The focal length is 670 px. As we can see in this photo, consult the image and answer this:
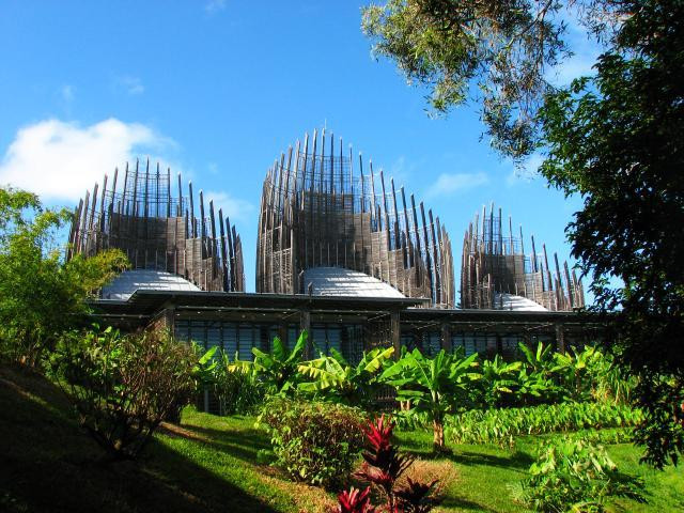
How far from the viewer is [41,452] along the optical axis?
27.8ft

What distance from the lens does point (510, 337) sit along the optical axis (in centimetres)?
3228

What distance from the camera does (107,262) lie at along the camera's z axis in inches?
682

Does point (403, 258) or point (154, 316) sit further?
point (403, 258)

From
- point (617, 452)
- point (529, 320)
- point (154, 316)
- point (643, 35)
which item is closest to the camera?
point (643, 35)

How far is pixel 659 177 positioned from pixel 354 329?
2126cm

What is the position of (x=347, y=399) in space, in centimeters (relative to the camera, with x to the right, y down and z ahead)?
(13, 320, 1509)

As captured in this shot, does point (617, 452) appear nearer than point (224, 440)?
No

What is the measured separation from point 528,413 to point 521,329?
561 inches

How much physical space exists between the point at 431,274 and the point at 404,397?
56.7 ft

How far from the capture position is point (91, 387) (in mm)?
9180

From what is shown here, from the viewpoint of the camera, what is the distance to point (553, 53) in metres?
12.2

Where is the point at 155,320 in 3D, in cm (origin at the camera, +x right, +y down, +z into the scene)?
(-649, 221, 2344)

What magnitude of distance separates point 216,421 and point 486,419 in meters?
6.83

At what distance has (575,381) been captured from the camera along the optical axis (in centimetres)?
2253

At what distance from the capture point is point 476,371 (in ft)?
69.3

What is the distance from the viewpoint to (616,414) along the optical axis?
1853 cm

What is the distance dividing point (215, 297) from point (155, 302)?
2240 mm

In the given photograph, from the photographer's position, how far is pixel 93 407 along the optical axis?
8.84 meters

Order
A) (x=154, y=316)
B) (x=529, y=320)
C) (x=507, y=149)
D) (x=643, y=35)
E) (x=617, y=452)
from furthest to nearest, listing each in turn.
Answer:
(x=529, y=320)
(x=154, y=316)
(x=617, y=452)
(x=507, y=149)
(x=643, y=35)

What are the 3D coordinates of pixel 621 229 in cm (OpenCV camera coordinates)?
(298, -29, 717)

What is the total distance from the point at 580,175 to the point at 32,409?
8975 mm
